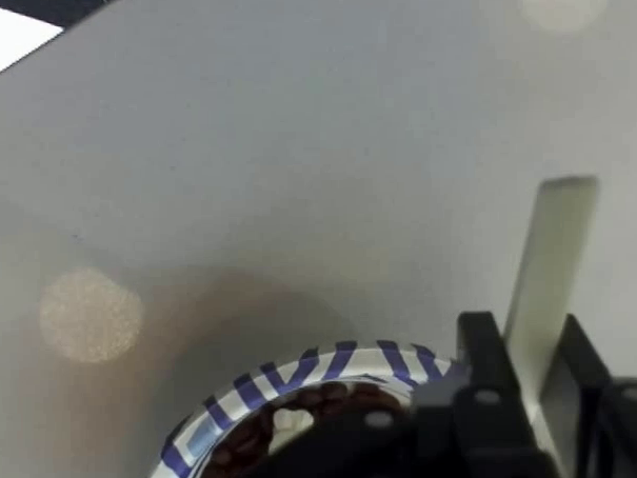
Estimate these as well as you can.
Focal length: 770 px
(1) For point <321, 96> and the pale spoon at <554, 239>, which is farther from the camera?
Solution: Point <321, 96>.
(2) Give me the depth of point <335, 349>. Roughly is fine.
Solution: 24 cm.
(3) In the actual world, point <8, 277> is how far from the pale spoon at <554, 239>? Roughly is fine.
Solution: 17 cm.
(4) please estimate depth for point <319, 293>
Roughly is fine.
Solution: 27 cm.
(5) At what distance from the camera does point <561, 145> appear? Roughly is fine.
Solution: 27 cm.
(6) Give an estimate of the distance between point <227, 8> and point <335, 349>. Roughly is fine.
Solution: 11 cm.
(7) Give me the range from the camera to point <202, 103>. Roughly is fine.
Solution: 24 cm.
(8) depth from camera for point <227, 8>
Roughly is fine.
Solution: 24 cm.
